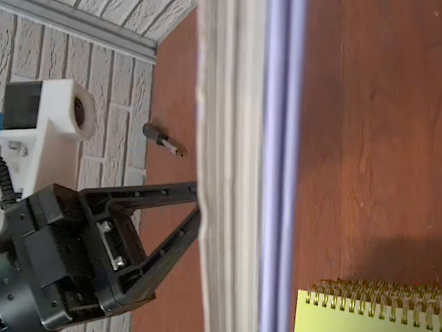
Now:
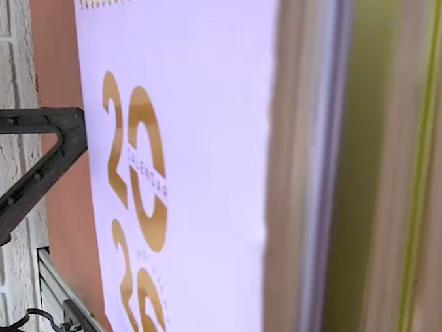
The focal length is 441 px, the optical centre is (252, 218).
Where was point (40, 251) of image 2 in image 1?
out of view
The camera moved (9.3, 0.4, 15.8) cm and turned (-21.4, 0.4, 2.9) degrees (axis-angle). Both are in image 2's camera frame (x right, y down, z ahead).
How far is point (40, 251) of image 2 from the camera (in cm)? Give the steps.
In image 1: out of view, so can't triangulate
Estimated depth ≈ 74.4 cm
